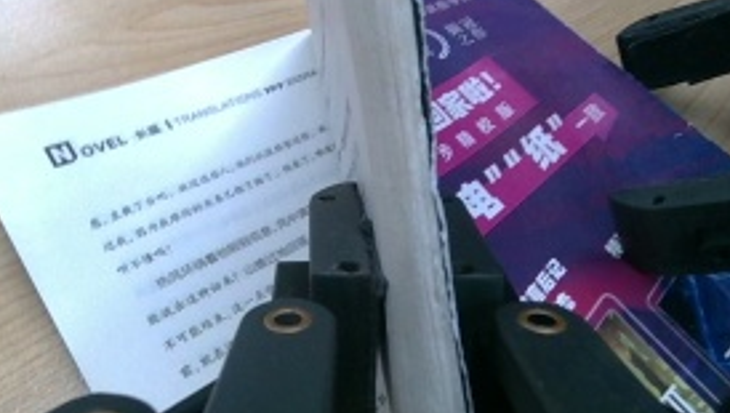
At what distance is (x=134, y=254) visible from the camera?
134mm

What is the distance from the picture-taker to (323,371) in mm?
65

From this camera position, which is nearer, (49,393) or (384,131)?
(384,131)

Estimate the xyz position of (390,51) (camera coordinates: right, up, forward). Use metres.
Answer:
(0.003, 0.021, 0.082)

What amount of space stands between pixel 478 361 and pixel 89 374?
8.2cm

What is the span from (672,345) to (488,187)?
0.190 feet

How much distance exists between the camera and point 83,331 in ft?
0.392

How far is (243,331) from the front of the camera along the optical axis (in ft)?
0.239

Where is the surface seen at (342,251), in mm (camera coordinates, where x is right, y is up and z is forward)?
(-4, -7, 88)

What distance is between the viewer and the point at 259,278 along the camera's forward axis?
0.449ft

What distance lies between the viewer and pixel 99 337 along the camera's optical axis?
0.394ft

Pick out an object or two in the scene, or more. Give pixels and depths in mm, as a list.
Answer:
- printed page (179, 230): 140 mm

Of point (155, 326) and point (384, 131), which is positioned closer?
point (384, 131)

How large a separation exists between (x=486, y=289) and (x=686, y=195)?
2.87 inches

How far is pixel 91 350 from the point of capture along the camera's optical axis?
11.8 centimetres

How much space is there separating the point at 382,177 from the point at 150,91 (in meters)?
0.099

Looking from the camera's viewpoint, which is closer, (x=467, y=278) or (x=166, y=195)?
(x=467, y=278)

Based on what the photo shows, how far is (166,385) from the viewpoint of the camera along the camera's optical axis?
0.118 m
